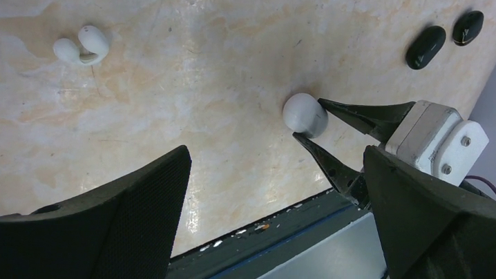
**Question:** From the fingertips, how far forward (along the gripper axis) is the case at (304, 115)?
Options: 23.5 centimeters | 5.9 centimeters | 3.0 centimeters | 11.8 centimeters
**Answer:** 11.8 centimeters

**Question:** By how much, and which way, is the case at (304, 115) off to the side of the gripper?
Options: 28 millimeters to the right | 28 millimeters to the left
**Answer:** 28 millimeters to the right

